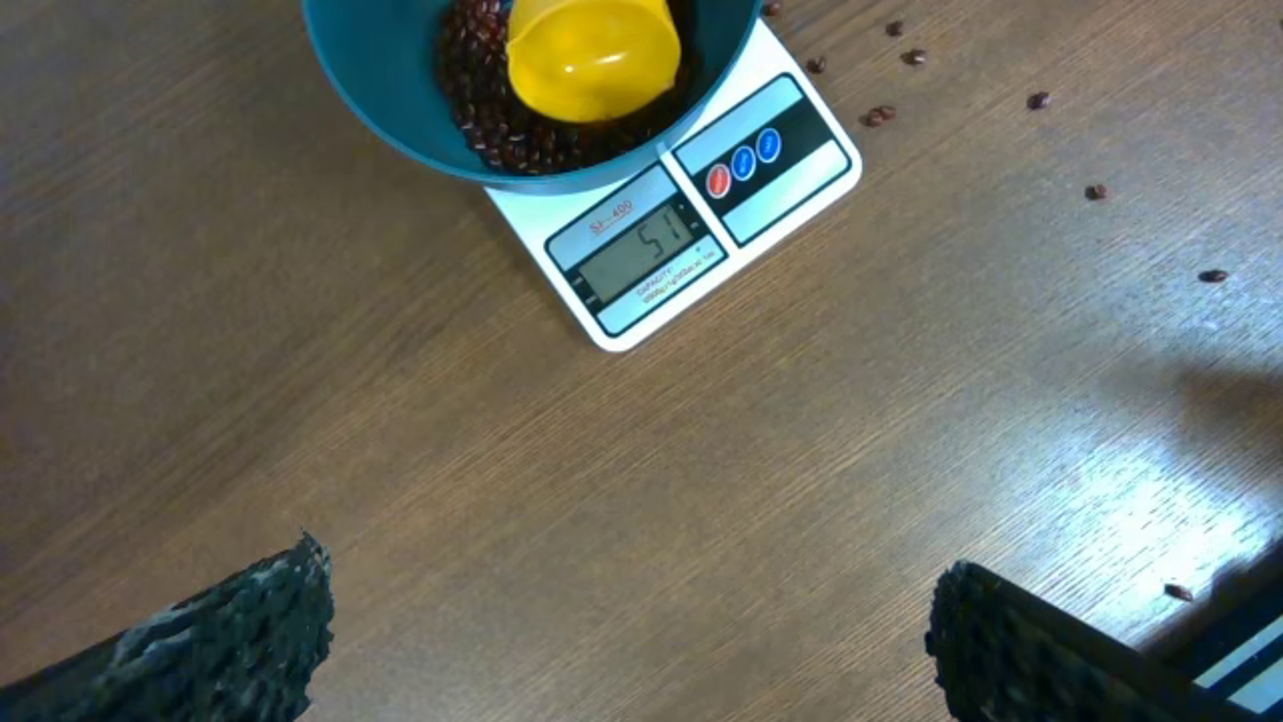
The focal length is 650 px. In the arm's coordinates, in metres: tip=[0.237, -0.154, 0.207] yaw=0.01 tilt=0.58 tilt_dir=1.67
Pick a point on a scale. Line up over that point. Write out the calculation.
Scale: pixel (638, 243)
Going straight down, the gripper lands at: (663, 487)
Offset right in the image ≈ -0.012 m
Offset up in the image ≈ 0.113 m
Image right, in the arm's axes = (cos(yaw), sin(yaw)) = (cos(0.01), sin(0.01)) = (1.000, 0.010)
Image up, in the arm's axes = (-sin(yaw), cos(yaw)) = (-0.010, 1.000)
Move = offset right * image right + offset up * image up = -0.012 * (1.000, 0.010) + 0.113 * (-0.010, 1.000) = (-0.013, 0.113) m
Target = tip + move = (0.237, -0.154) + (-0.013, 0.113) = (0.224, -0.041) m
Length of the move = sqrt((-0.013)^2 + 0.113^2) = 0.114 m
Lined up to begin with (within 0.02 m)? 0.114 >= 0.02, so no
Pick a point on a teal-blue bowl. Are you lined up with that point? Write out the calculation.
Teal-blue bowl: pixel (371, 33)
Going straight down, the gripper lands at: (663, 487)
Offset right in the image ≈ -0.117 m
Offset up in the image ≈ 0.183 m
Image right, in the arm's axes = (cos(yaw), sin(yaw)) = (cos(0.01), sin(0.01)) = (1.000, 0.010)
Image up, in the arm's axes = (-sin(yaw), cos(yaw)) = (-0.010, 1.000)
Move = offset right * image right + offset up * image up = -0.117 * (1.000, 0.010) + 0.183 * (-0.010, 1.000) = (-0.119, 0.182) m
Target = tip + move = (0.237, -0.154) + (-0.119, 0.182) = (0.118, 0.028) m
Length of the move = sqrt((-0.119)^2 + 0.182^2) = 0.217 m
Lined up (within 0.02 m)? 0.217 >= 0.02, so no
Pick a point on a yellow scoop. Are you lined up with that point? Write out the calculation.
Yellow scoop: pixel (594, 49)
Going straight down, the gripper lands at: (663, 487)
Offset right in the image ≈ -0.025 m
Offset up in the image ≈ 0.166 m
Image right, in the arm's axes = (cos(yaw), sin(yaw)) = (cos(0.01), sin(0.01)) = (1.000, 0.010)
Image up, in the arm's axes = (-sin(yaw), cos(yaw)) = (-0.010, 1.000)
Move = offset right * image right + offset up * image up = -0.025 * (1.000, 0.010) + 0.166 * (-0.010, 1.000) = (-0.027, 0.166) m
Target = tip + move = (0.237, -0.154) + (-0.027, 0.166) = (0.210, 0.012) m
Length of the move = sqrt((-0.027)^2 + 0.166^2) = 0.168 m
Lined up (within 0.02 m)? 0.168 >= 0.02, so no
